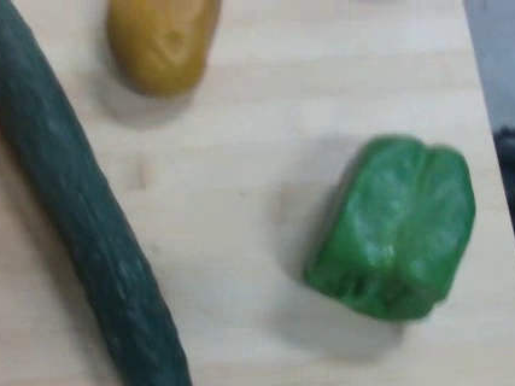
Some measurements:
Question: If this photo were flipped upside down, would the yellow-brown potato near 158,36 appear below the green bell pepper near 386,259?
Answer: yes

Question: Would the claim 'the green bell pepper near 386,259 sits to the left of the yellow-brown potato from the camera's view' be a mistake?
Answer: yes

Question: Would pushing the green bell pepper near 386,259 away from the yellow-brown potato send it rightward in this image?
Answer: yes

